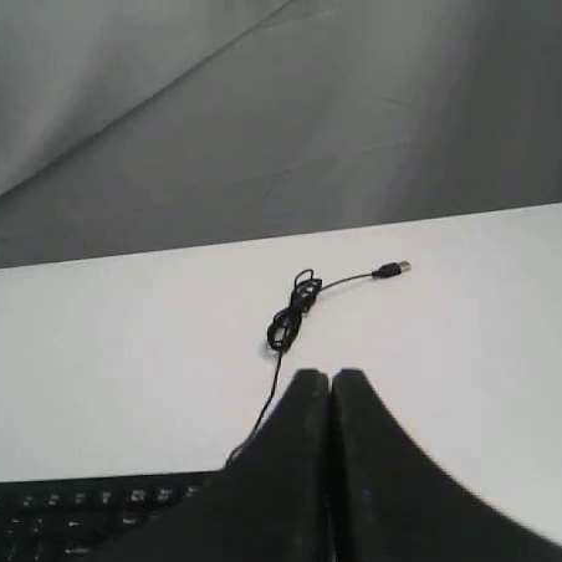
Question: Work out how far the gripper fingertips are from the keyboard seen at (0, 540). Report lengths in cm.
Answer: 38.2 cm

